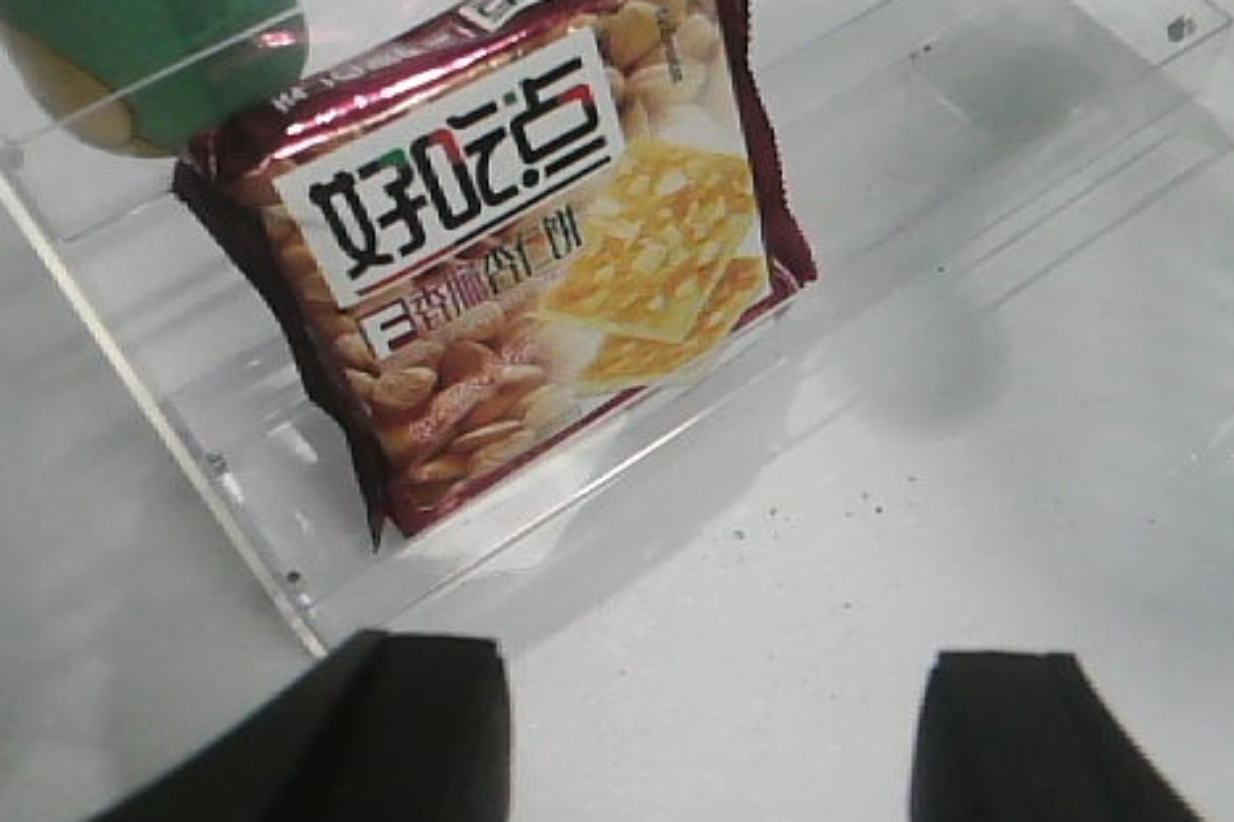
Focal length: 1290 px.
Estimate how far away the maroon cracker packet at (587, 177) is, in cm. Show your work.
Physical size ≈ 13.4 cm
Edge pixels: (292, 342), (754, 86)
Size in pixels = sqrt((754 - 292)^2 + (342 - 86)^2) = 528 px
Depth = focal length * physical size / size in pixels = 1290 * 13.4 / 528 = 32.7 cm
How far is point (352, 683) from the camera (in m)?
0.10
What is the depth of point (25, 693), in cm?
34.4
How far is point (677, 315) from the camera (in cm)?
36.0
